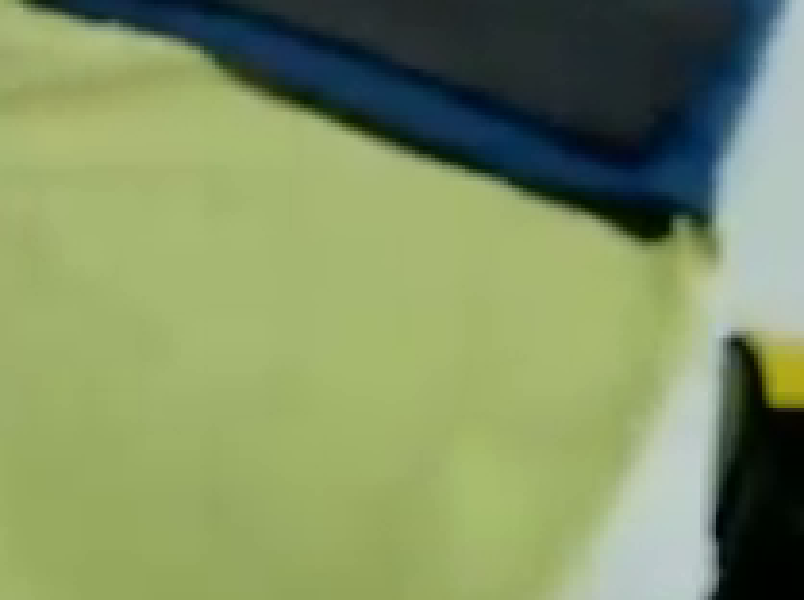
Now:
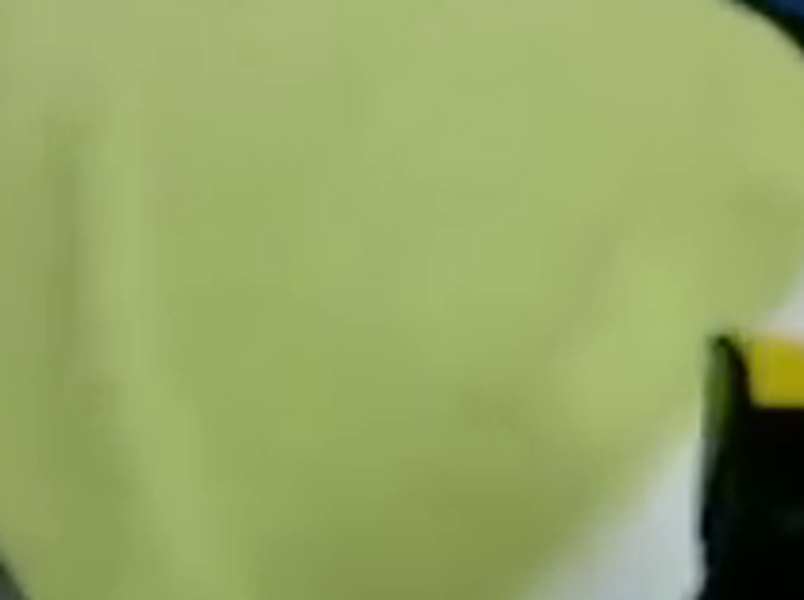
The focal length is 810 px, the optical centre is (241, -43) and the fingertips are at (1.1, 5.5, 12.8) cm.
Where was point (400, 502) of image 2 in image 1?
out of view
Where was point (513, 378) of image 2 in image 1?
out of view
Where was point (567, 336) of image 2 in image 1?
[409, 563]
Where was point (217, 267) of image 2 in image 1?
[66, 530]
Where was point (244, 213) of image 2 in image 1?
[83, 482]
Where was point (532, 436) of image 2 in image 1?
out of view
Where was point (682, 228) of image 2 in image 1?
[508, 439]
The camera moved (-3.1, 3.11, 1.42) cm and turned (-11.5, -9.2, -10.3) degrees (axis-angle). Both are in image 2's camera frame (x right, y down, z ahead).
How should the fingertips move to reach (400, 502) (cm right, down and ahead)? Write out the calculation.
Same point in image 1: out of view, so can't triangulate
Depth by eye ≈ 12.9 cm
Right of the camera ≈ 3.1 cm
Down from the camera ≈ 10.5 cm
From the fingertips = (right, down, depth) - fingertips = (3.1, 10.5, 12.9) - (1.1, 5.5, 12.8) = (2.0, 5.0, 0.1) cm
If I closed now, would that point be between the fingertips? no
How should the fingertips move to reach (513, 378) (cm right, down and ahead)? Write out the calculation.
Same point in image 1: out of view, so can't triangulate
Depth by eye ≈ 14.4 cm
Right of the camera ≈ 5.6 cm
Down from the camera ≈ 8.7 cm
From the fingertips = (right, down, depth) - fingertips = (5.6, 8.7, 14.4) - (1.1, 5.5, 12.8) = (4.5, 3.2, 1.6) cm
If I closed now, would that point be between the fingertips? no
